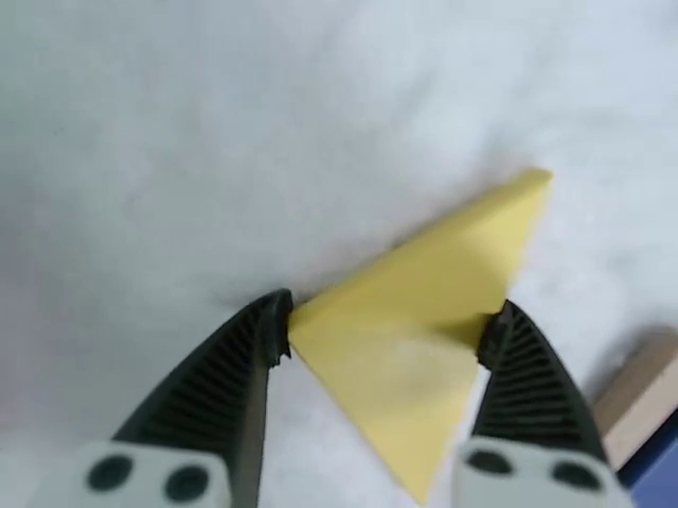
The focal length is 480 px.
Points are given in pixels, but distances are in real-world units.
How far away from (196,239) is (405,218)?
5.3cm

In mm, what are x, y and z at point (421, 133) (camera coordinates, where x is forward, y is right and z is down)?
(112, 17, -28)

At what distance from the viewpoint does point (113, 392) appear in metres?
0.137

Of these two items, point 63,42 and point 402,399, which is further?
point 402,399

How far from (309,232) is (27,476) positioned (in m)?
0.123

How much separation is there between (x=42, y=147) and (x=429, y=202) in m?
0.093

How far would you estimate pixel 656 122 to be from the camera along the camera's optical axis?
0.111 meters

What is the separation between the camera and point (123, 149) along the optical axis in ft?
0.371

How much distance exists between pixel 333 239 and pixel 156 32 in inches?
2.40

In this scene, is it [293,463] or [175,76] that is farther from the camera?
[293,463]

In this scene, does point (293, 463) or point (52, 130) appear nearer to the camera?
point (52, 130)

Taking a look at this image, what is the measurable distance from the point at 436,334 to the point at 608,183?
0.185 ft

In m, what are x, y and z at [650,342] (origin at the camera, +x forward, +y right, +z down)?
(0.130, 0.082, 0.024)

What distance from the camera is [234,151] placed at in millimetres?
113

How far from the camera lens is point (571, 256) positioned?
0.400 feet

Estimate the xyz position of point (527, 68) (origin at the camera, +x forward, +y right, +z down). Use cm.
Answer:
(10.7, 4.0, -4.2)

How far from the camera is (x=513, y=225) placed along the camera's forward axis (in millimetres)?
116

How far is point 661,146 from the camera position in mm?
113

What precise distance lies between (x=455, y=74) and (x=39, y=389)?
141 millimetres

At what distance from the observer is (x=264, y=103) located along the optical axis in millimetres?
109

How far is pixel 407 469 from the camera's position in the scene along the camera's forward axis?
14.7cm
